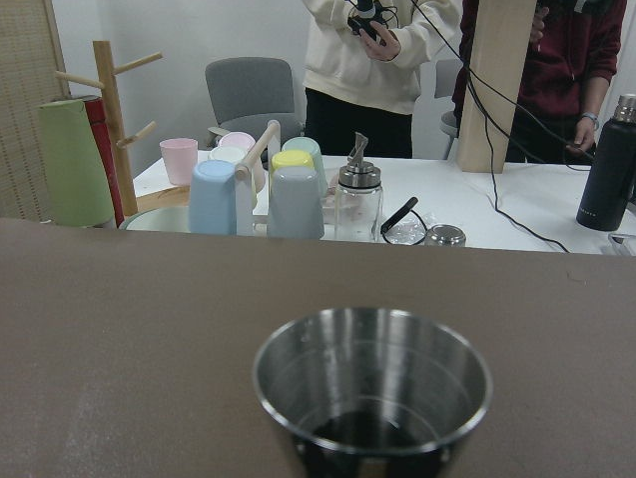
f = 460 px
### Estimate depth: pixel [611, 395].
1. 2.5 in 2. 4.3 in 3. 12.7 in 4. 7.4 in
3

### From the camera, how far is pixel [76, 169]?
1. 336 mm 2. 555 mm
2

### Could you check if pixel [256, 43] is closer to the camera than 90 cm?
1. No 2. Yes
1

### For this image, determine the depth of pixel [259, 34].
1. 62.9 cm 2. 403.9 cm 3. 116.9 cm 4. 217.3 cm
4

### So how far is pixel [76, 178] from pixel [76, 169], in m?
0.011 m.

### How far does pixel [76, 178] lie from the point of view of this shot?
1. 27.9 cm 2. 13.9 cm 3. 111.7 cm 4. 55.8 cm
4

